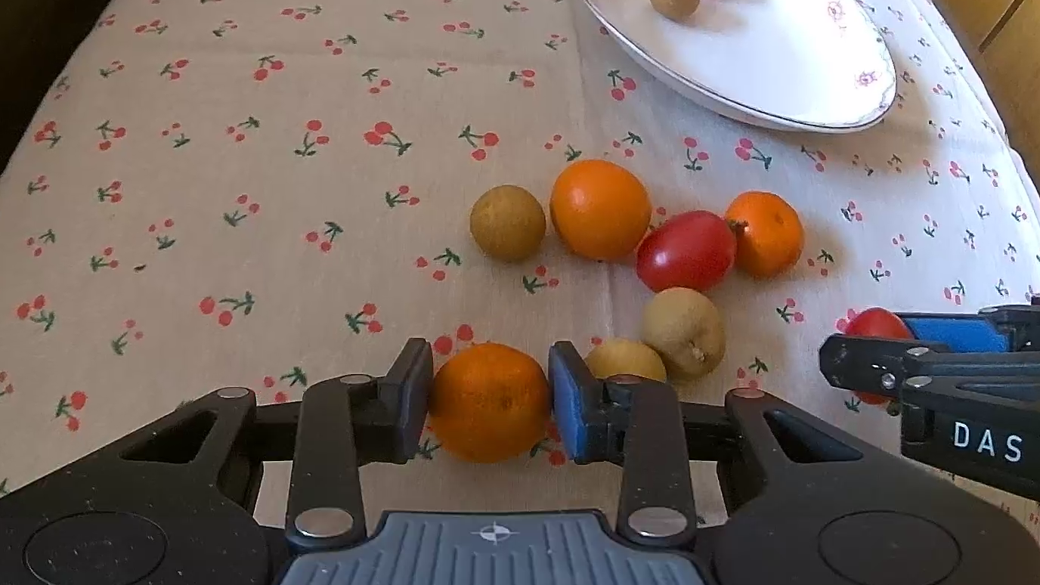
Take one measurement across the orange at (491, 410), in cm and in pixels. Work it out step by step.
True size ~ 3.0 cm
Edges: (470, 348), (507, 458)
Size in the image = sqrt((507 - 470)**2 + (458 - 348)**2) = 116 px
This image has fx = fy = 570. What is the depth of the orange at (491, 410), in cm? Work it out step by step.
Depth = focal length * true size / size in the image = 570 * 3.0 / 116 = 14.7 cm
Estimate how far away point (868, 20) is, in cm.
26.3
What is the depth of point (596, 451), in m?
0.102
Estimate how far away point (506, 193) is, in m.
0.191
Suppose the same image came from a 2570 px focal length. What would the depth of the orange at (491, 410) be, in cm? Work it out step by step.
Depth = focal length * true size / size in the image = 2570 * 3.0 / 116 = 66.5 cm
